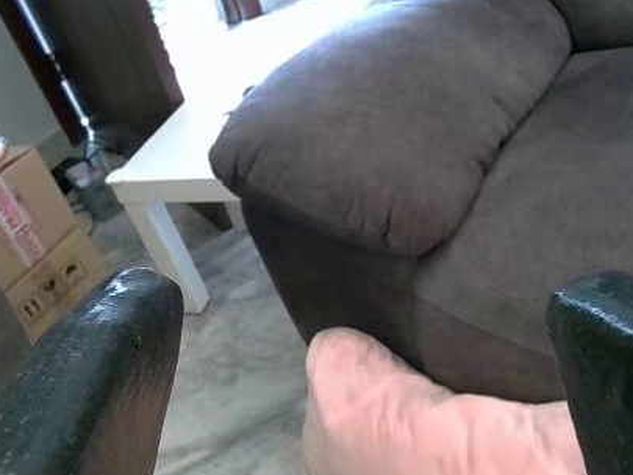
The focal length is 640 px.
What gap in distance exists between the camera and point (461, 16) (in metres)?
0.78

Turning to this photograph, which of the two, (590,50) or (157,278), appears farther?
(590,50)

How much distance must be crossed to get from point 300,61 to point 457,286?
0.30 meters

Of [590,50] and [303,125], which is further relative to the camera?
[590,50]

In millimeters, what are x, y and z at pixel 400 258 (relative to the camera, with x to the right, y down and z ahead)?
(84, 21, 627)

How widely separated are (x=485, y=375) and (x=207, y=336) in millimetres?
712

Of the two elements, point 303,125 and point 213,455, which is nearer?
point 303,125

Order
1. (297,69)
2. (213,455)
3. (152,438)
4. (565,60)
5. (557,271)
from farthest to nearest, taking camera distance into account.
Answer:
(213,455) > (565,60) > (297,69) > (557,271) > (152,438)

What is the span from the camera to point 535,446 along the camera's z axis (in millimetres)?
557

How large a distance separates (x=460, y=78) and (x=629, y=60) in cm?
28.3

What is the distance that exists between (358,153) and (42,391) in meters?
0.53

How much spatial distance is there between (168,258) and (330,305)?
0.53 m

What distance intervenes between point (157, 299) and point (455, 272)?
0.55 meters

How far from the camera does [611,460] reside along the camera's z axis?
79 millimetres

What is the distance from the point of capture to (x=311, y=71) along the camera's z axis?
0.66 metres

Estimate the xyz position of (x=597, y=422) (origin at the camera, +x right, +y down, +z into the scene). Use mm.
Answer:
(38, 25, 83)

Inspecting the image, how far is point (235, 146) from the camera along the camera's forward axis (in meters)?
0.63

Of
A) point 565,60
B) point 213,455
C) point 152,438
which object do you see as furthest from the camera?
point 213,455

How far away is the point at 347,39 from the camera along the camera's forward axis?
71.9 cm

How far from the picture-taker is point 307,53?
0.71 metres

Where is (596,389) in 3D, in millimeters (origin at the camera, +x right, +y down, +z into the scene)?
(37, 20, 83)

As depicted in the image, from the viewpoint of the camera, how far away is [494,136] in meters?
0.68

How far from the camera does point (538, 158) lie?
665mm
